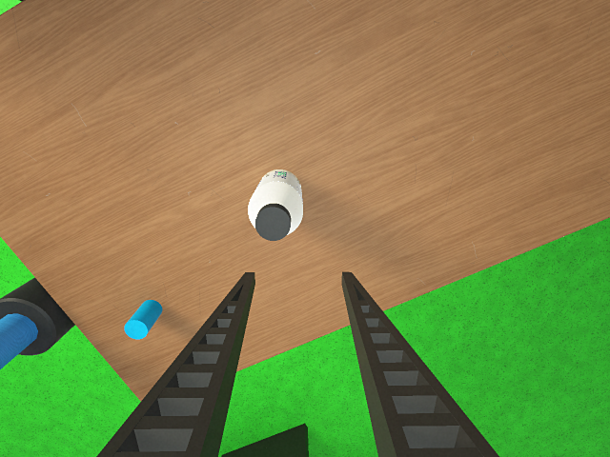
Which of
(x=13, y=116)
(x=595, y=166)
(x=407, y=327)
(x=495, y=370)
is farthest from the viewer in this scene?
(x=495, y=370)

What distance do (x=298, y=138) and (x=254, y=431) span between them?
6.010ft

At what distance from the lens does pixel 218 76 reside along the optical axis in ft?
1.152

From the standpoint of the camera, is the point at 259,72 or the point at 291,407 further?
the point at 291,407

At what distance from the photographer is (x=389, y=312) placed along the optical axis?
151.6 cm

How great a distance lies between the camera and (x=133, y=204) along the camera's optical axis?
39.4 centimetres

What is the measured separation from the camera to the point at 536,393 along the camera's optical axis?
1702 mm

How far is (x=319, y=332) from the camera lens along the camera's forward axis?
46.2 cm

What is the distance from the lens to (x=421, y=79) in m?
0.357

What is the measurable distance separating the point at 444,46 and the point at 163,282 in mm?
439

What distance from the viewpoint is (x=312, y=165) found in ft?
1.262

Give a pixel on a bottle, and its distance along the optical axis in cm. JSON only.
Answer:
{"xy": [276, 205], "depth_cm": 27.3}

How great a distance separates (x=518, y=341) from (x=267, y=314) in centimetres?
164.1

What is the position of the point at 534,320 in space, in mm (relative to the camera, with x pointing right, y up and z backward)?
(1100, -441, -1551)

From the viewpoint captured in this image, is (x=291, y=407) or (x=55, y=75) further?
(x=291, y=407)

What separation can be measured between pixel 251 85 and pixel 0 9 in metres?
1.342

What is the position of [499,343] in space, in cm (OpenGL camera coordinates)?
(95.8, -56.5, -159.0)

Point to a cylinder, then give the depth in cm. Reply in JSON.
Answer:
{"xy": [143, 319], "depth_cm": 39.9}

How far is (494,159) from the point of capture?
1.274ft
